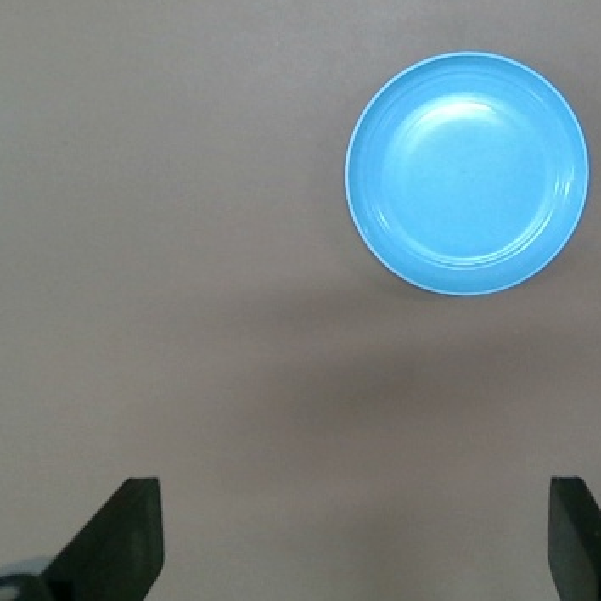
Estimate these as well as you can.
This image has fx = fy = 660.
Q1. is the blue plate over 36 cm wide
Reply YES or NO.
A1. NO.

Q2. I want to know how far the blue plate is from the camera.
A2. Looks like 55.3 cm.

